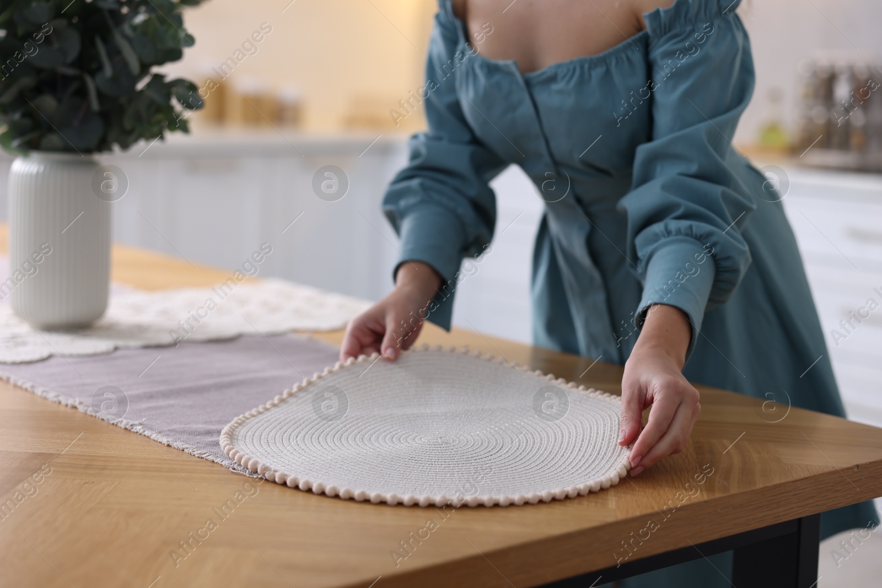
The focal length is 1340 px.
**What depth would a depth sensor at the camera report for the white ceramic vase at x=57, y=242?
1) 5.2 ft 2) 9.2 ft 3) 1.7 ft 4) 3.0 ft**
1)

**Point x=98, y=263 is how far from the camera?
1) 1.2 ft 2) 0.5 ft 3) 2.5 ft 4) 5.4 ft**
4)

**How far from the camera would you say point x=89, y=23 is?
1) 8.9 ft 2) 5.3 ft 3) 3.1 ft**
2)

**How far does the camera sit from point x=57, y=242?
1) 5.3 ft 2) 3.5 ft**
1)

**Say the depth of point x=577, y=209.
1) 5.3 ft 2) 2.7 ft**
1)

